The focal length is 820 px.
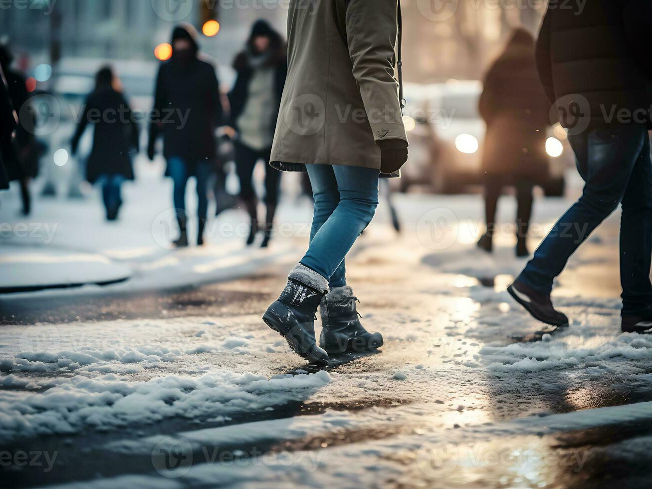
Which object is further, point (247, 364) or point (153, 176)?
point (153, 176)

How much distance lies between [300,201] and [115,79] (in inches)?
181

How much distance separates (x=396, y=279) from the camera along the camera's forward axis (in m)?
6.32

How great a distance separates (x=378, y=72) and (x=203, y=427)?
156cm

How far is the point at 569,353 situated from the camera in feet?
12.0

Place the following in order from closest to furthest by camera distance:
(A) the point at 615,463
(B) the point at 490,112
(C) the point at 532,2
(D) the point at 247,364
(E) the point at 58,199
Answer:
(A) the point at 615,463 < (D) the point at 247,364 < (B) the point at 490,112 < (E) the point at 58,199 < (C) the point at 532,2

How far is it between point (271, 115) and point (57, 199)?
833 cm

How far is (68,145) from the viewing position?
57.5ft

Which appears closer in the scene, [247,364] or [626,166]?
[247,364]

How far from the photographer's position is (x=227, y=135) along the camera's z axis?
9880 mm

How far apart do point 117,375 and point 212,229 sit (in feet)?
24.6

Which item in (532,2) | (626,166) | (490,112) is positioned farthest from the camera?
(532,2)

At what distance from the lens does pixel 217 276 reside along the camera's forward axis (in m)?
6.46

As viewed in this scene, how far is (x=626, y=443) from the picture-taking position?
2423mm

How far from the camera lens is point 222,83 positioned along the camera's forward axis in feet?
59.6

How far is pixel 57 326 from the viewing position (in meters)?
4.27

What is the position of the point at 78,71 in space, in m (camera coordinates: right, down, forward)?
(-9.11, -6.38, 30.45)

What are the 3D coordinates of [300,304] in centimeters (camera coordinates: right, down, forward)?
(-11, 24, 336)

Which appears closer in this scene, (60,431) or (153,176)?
(60,431)

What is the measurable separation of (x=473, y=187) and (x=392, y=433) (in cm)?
1192

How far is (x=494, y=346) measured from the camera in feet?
12.7

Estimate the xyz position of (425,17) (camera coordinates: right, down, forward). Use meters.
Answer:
(7.29, -16.66, 60.36)

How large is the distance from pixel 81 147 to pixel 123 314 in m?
12.1
